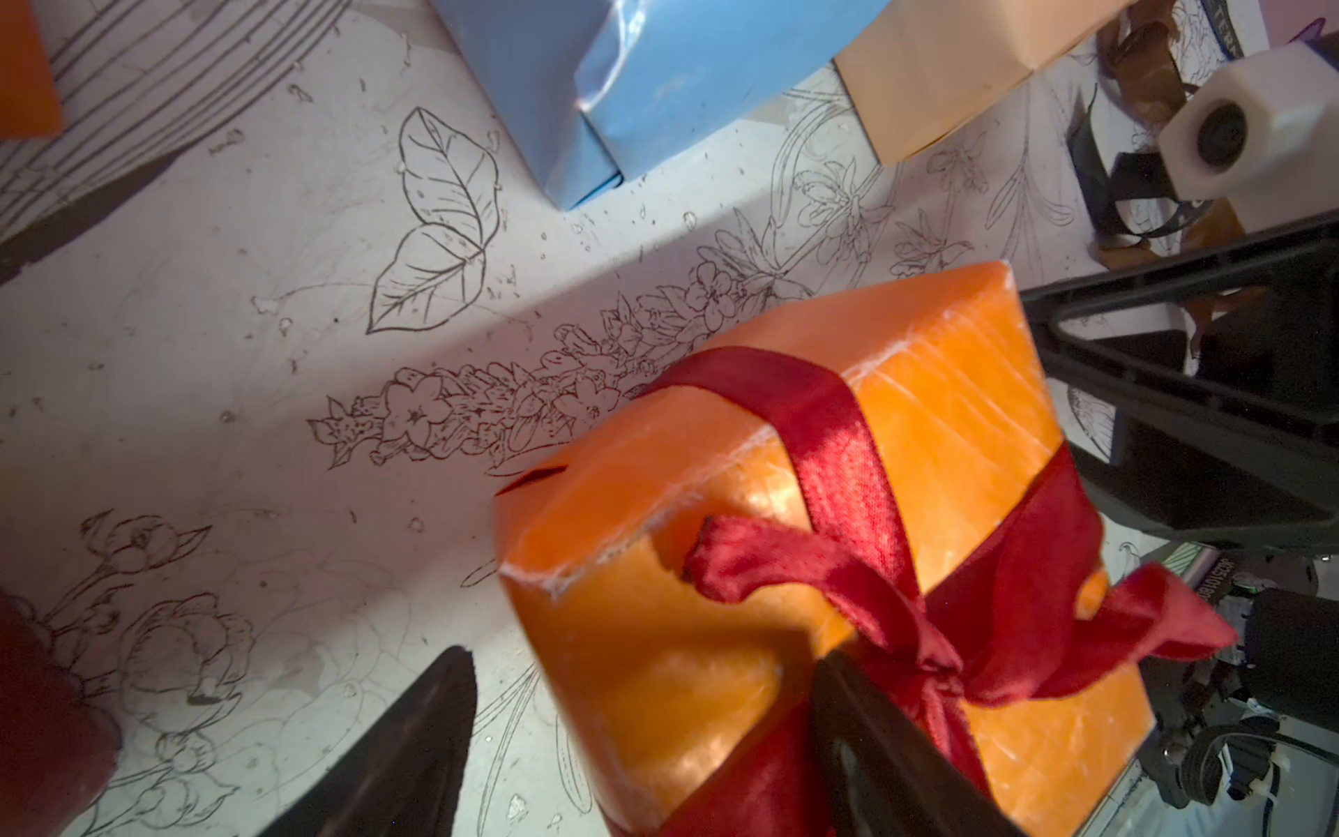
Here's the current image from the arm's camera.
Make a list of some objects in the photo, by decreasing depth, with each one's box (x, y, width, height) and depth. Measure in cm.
light orange box: [835, 0, 294, 165], 17.1 cm
red object: [648, 347, 588, 490], 9.6 cm
blue gift box: [433, 0, 455, 209], 9.5 cm
orange object: [494, 264, 657, 573], 8.1 cm

